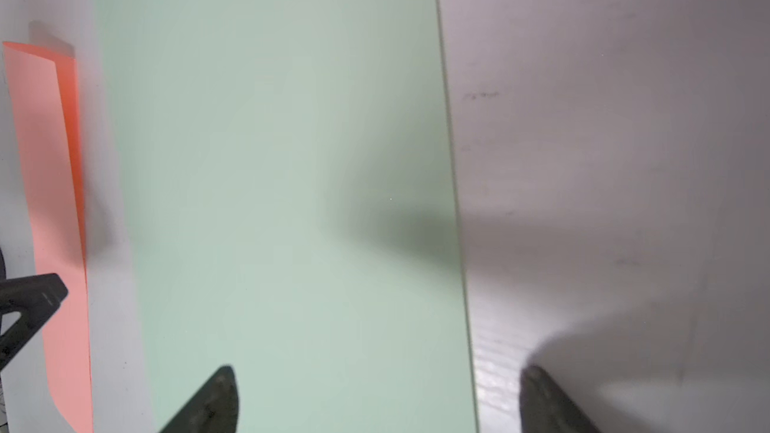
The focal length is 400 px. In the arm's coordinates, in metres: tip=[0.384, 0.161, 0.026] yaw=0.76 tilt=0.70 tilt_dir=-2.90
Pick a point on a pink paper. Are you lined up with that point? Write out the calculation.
Pink paper: pixel (32, 72)
Where the gripper would land, going straight down: (425, 340)
Offset right in the picture ~ -0.322 m
Offset up in the picture ~ 0.082 m
Picture right, in the arm's axes = (cos(yaw), sin(yaw)) = (cos(0.76), sin(0.76)) = (0.725, 0.689)
Picture up, in the arm's axes = (-sin(yaw), cos(yaw)) = (-0.689, 0.725)
Move = offset right * picture right + offset up * picture up = -0.322 * (0.725, 0.689) + 0.082 * (-0.689, 0.725) = (-0.290, -0.162) m
New position = tip + move = (0.384, 0.161) + (-0.290, -0.162) = (0.094, -0.001) m
Length of the move = sqrt((-0.290)**2 + (-0.162)**2) = 0.332 m
Lined up (within 0.02 m)? 0.332 >= 0.02, so no
